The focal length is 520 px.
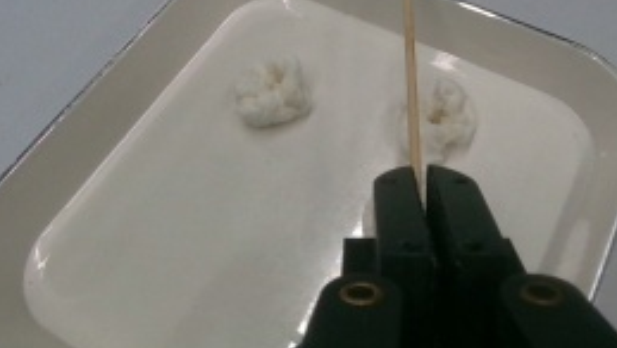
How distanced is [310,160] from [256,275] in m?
0.038

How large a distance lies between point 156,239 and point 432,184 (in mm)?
91

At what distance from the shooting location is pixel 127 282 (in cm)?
15.0

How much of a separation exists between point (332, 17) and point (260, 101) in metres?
0.048

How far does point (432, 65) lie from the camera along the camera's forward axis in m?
0.171

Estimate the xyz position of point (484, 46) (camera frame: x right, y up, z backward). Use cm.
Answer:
(5.8, 4.2, -16.4)

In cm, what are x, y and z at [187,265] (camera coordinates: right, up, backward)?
(-3.4, -2.6, -15.0)

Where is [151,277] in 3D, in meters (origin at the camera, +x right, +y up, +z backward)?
(-0.043, -0.029, -0.150)

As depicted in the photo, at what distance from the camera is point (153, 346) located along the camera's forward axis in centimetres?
14.1

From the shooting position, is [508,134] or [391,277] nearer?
[391,277]

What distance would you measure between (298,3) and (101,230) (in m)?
0.102

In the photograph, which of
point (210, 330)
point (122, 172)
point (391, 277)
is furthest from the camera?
point (122, 172)

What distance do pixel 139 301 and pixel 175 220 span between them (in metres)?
0.025

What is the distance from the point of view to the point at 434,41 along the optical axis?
0.172 metres

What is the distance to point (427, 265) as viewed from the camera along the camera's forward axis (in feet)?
0.248

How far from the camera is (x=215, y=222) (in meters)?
0.155

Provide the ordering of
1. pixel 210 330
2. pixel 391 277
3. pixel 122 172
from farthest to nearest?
pixel 122 172
pixel 210 330
pixel 391 277

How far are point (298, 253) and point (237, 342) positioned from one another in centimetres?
2.8

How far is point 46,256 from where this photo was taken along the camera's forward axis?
0.513 ft

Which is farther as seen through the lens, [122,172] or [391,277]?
[122,172]

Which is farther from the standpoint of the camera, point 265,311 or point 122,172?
point 122,172

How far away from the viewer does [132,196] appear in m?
0.162

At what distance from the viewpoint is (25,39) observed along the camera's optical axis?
200 millimetres
